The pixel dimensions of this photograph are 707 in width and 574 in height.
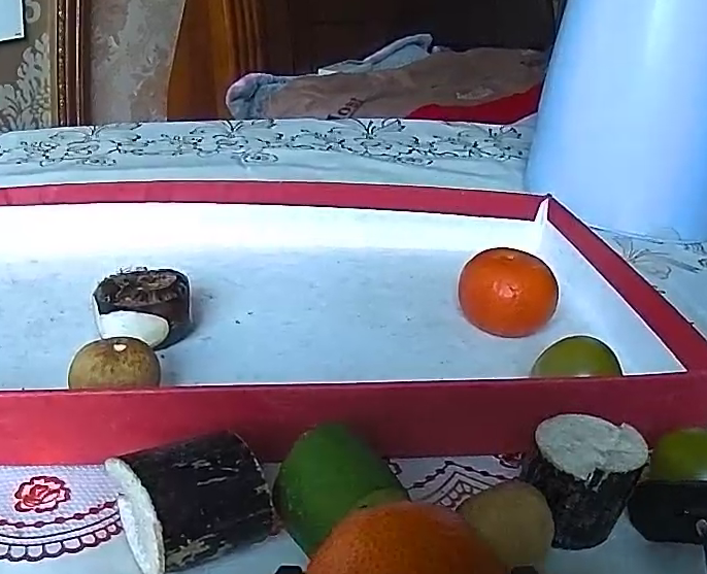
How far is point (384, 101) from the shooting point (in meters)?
1.222

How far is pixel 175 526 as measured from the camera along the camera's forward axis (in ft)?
0.593

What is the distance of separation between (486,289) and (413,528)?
0.657 feet

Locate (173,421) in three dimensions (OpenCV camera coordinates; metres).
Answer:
(-0.054, 0.039, 0.224)

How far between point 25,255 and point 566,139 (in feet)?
1.149

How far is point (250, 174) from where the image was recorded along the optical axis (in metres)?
0.526

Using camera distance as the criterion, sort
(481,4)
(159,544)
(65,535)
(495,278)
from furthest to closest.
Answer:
(481,4), (495,278), (65,535), (159,544)

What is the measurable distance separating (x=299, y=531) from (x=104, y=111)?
1.147 m

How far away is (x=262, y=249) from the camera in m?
0.396

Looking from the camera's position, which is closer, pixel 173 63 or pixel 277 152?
pixel 277 152

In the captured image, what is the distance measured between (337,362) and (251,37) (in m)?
1.080

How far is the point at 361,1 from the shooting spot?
5.210 feet

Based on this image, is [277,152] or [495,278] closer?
[495,278]

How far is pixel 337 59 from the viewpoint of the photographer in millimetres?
1517

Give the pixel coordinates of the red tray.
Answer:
(261, 420)

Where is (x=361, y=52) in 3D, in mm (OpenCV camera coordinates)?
(11, -502, 1598)

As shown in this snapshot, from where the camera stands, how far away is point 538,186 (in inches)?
21.26

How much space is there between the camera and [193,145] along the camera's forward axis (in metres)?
0.607
